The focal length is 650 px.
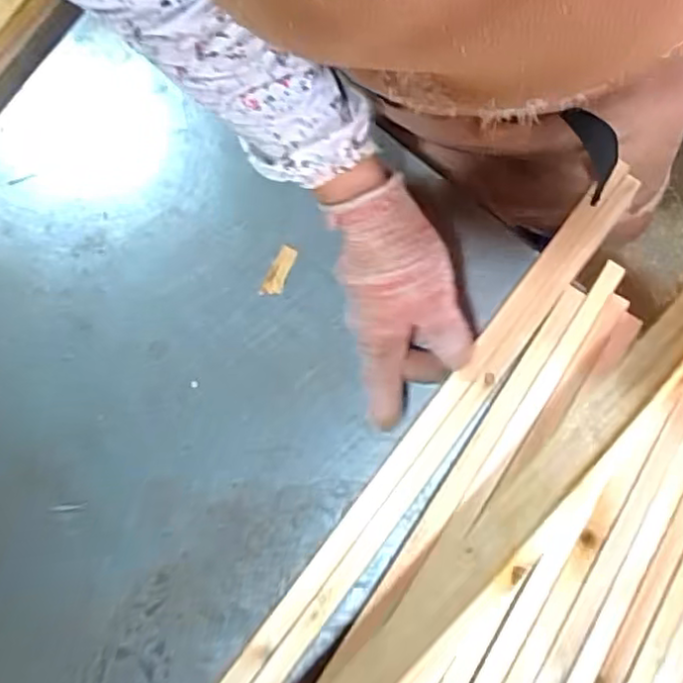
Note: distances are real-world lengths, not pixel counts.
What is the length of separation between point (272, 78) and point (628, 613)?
0.39 meters

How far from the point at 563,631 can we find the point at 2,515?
0.40m

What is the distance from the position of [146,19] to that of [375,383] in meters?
0.27

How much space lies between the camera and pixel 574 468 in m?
0.34

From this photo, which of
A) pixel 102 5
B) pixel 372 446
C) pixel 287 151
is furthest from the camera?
pixel 372 446

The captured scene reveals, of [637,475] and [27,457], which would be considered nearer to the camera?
[637,475]

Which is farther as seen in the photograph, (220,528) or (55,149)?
(55,149)

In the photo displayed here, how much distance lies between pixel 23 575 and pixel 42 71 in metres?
0.41

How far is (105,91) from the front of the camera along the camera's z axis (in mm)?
618

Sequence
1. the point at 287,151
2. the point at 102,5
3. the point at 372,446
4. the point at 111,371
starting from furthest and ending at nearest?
the point at 111,371 → the point at 372,446 → the point at 287,151 → the point at 102,5

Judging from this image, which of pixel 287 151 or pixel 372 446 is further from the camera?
pixel 372 446

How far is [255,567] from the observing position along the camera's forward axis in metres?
0.53

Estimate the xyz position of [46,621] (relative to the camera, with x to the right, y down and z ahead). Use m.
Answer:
(-0.181, 0.172, 0.562)

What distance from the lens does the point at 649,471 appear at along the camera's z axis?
16.93 inches

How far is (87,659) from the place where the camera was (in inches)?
21.59

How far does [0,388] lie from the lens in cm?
59.6

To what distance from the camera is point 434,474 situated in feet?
1.55

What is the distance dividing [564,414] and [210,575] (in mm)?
268

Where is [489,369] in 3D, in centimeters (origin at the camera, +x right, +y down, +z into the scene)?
(10.8, 1.7, 46.8)

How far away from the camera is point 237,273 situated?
56.7 cm

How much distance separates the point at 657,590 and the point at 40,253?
20.88 inches

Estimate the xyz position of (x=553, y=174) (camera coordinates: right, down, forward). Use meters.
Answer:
(0.201, -0.156, 0.572)

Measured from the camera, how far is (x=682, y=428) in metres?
0.43
